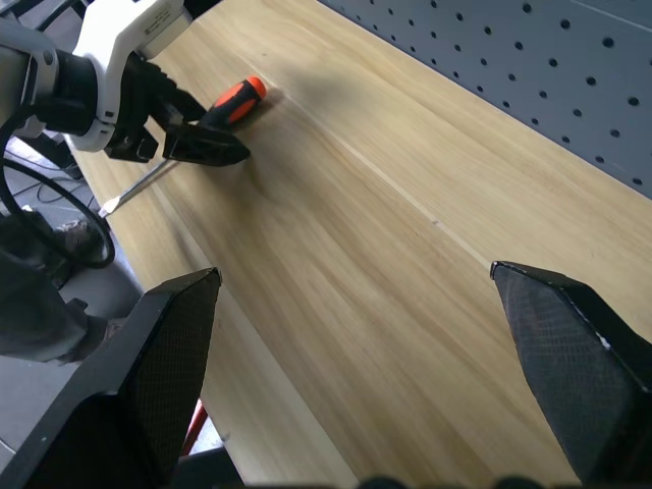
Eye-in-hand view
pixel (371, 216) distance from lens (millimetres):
279
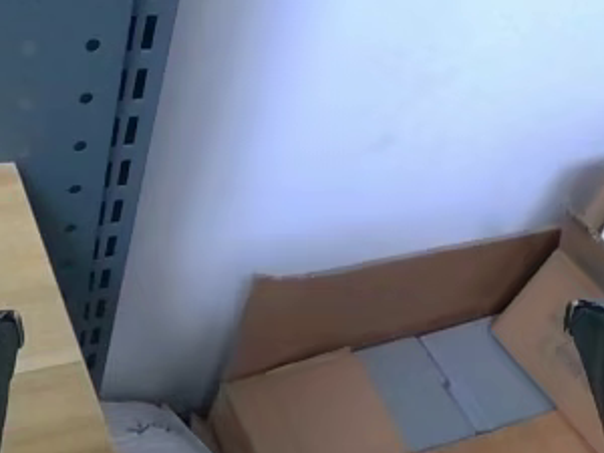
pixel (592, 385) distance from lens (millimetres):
105
